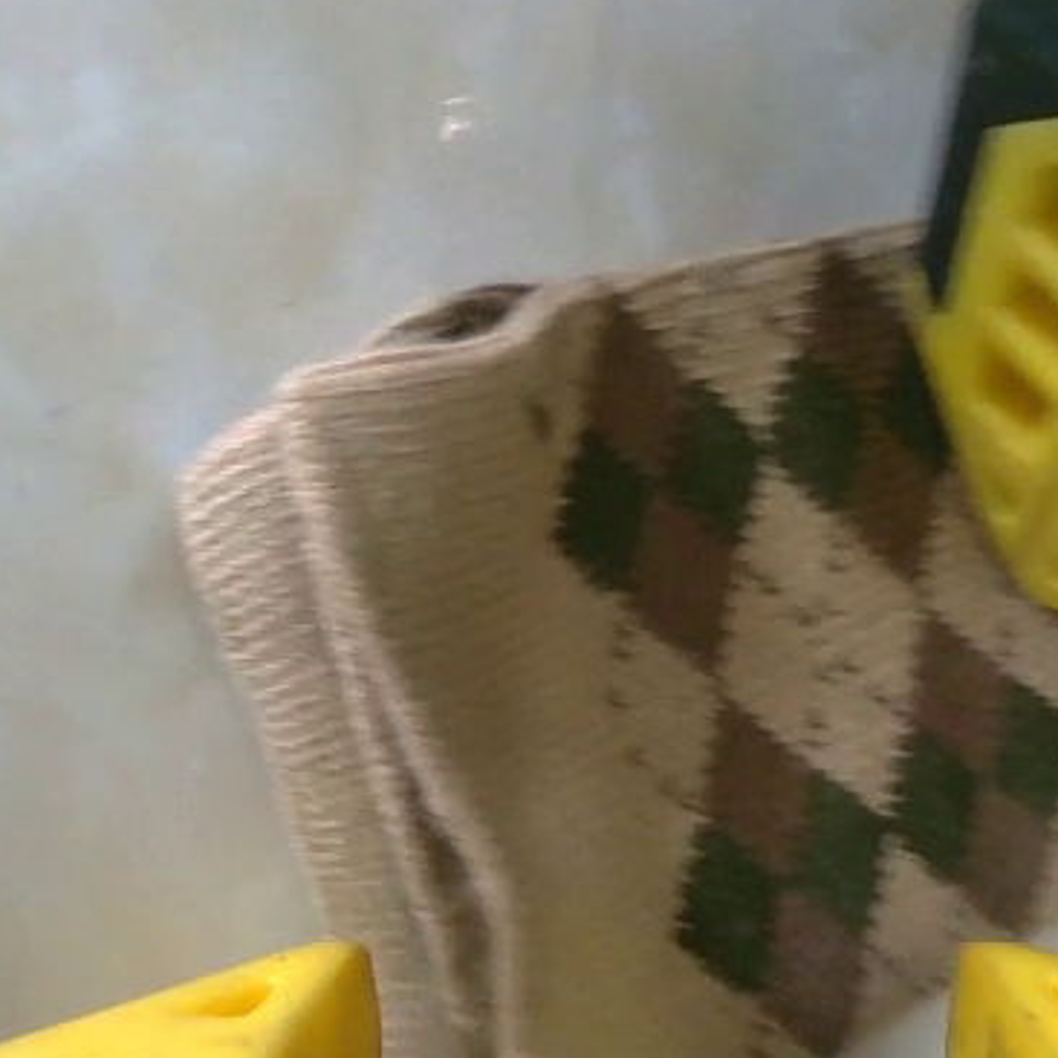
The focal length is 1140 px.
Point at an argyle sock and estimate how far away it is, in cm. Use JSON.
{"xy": [805, 709], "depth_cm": 12.3}
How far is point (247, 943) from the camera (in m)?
0.105
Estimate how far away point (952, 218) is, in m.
0.102
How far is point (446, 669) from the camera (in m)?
0.102
